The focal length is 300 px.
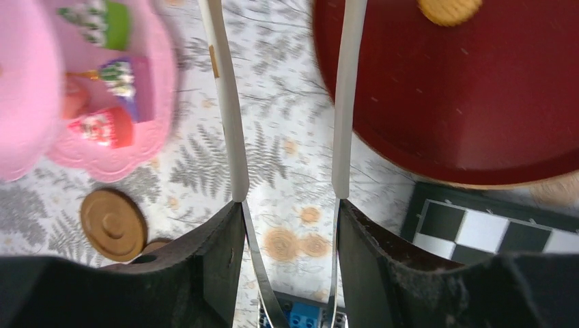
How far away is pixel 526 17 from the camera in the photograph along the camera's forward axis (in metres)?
0.238

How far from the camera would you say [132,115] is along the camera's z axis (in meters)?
0.328

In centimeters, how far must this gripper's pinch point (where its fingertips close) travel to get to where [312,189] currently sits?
18.1

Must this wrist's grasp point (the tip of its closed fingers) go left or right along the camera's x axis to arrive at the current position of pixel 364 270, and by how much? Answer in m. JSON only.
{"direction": "right", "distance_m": 0.022}

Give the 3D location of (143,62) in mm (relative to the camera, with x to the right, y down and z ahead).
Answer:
(-167, -117, 328)

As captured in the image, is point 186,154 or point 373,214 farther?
point 186,154

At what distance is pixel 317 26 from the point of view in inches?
10.65

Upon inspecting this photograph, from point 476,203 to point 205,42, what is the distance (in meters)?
0.318

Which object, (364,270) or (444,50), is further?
(444,50)

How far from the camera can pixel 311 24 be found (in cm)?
28.6

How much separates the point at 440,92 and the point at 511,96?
0.189ft

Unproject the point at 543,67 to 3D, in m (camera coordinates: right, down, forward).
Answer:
(0.209, -0.083, 0.243)

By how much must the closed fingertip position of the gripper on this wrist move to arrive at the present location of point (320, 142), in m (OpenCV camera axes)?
(0.031, -0.045, 0.164)

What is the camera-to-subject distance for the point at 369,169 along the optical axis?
30.7cm

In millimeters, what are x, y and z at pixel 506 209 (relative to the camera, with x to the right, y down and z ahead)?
(193, 38, 263)

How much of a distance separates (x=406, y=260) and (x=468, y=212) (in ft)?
0.794

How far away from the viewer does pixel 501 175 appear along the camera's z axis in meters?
0.261

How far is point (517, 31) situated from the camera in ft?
0.793

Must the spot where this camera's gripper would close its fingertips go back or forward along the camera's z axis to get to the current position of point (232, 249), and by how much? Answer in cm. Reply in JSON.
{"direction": "back", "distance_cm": 3.8}

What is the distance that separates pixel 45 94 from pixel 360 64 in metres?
0.282

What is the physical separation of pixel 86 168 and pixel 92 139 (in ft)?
0.231

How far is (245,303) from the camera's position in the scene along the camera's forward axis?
0.395 m

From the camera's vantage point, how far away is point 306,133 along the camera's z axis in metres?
0.315

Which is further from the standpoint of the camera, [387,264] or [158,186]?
[158,186]

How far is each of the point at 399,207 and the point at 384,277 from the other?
0.848 ft

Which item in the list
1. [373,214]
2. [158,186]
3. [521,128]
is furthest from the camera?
[158,186]

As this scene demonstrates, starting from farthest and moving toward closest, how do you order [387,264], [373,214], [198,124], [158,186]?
1. [158,186]
2. [198,124]
3. [373,214]
4. [387,264]
